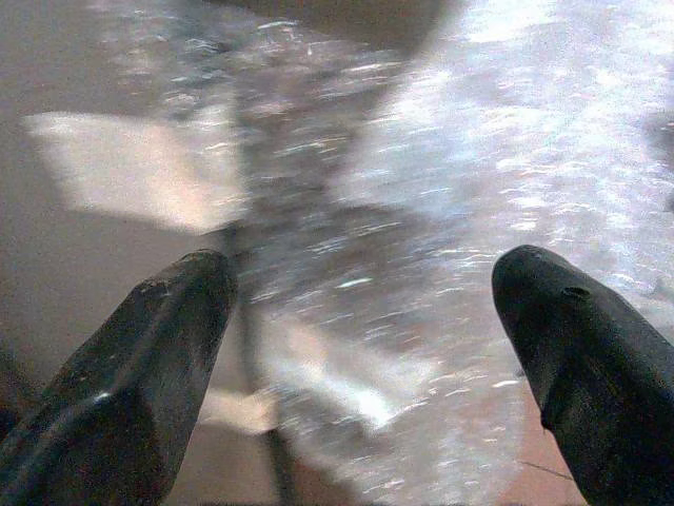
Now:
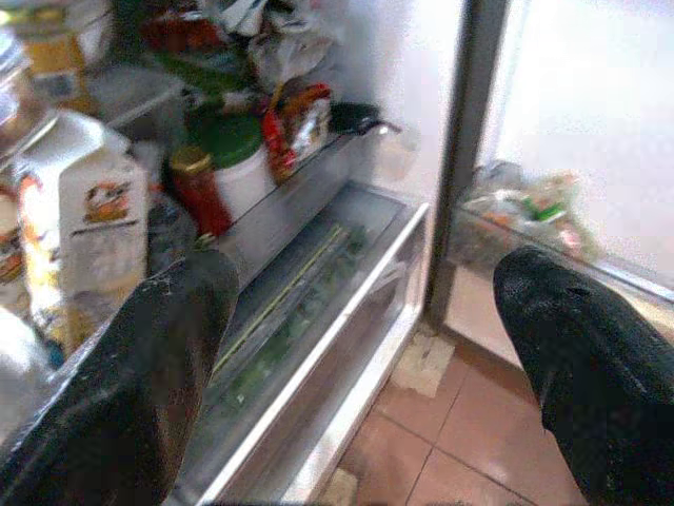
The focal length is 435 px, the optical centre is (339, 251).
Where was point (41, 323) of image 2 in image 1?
hidden
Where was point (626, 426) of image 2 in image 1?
on the gripper
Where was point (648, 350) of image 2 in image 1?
on the gripper
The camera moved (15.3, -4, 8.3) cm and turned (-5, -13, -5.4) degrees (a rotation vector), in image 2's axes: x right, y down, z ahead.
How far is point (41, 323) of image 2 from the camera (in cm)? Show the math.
Match in image 1: hidden, so can't triangulate
Depth by eye: about 36.1 cm
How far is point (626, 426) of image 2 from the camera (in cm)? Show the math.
Match in image 1: it moves with the camera, so can't triangulate
Depth by eye: about 5.9 cm
